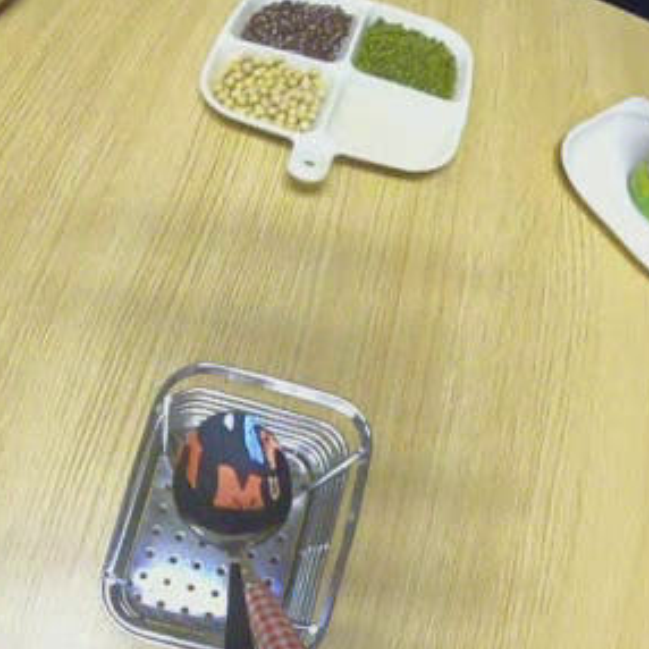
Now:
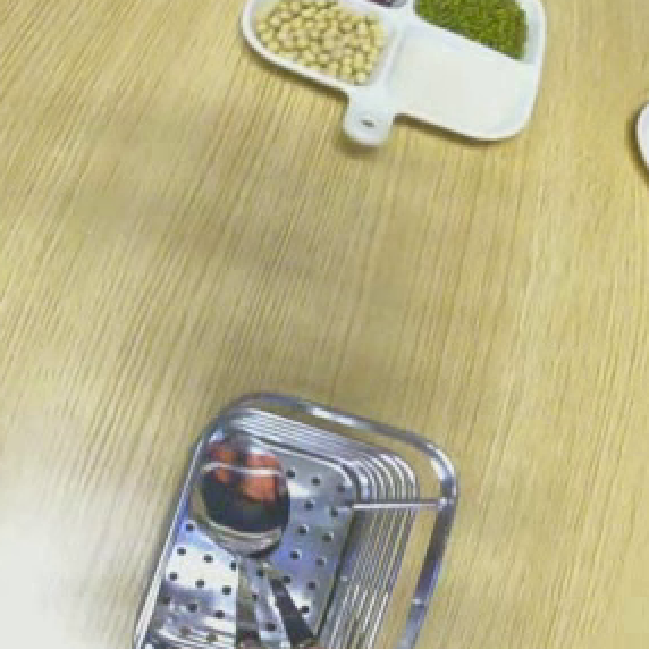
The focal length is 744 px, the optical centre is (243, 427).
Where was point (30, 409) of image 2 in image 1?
[26, 415]
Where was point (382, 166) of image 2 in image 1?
[326, 201]
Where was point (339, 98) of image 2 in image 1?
[285, 144]
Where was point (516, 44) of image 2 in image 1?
[446, 85]
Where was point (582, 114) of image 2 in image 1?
[510, 143]
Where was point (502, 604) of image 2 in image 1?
[458, 581]
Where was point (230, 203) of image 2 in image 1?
[195, 238]
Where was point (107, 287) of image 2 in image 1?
[91, 311]
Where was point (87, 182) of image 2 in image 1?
[73, 225]
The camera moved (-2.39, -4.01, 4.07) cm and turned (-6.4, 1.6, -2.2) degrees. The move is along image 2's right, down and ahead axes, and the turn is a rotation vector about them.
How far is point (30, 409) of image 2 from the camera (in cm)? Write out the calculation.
In image 1: (26, 415)
Lens distortion: too large to triangulate
Depth ~ 29.0 cm
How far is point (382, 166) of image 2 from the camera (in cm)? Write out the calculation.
In image 1: (326, 201)
Lens distortion: too large to triangulate
Depth ~ 32.4 cm
